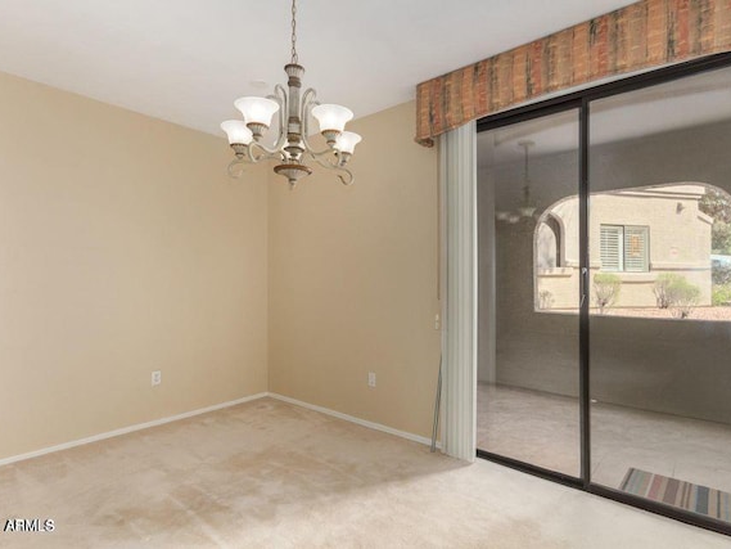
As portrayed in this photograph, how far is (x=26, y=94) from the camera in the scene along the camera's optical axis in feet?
10.4

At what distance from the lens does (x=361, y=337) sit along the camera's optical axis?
388 cm

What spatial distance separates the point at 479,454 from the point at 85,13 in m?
3.71

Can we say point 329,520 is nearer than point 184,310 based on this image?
Yes

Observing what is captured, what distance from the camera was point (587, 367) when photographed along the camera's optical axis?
2.67 metres

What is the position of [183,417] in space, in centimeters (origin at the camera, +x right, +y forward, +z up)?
(-170, 404, -133)

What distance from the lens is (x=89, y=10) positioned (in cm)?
237

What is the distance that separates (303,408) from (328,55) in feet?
10.4

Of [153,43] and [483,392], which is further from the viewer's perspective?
[483,392]

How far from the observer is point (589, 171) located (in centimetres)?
269

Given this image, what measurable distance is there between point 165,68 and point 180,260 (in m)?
1.71

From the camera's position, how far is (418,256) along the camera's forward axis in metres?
3.46

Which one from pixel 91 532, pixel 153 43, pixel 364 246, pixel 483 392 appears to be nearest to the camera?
pixel 91 532

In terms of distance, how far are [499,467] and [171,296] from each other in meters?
3.13

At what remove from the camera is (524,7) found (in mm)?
2281

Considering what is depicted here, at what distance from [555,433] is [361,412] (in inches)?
64.8

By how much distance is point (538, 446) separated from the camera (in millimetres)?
2936

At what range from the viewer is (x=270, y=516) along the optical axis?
2380mm

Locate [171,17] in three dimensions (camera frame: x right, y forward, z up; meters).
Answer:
(-1.08, 2.42, 1.44)

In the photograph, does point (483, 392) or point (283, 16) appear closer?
point (283, 16)

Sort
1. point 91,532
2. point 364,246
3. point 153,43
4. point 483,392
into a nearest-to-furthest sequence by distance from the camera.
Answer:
point 91,532, point 153,43, point 483,392, point 364,246

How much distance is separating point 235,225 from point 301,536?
312 centimetres

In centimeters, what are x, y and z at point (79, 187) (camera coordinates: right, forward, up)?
(-226, 344, 69)
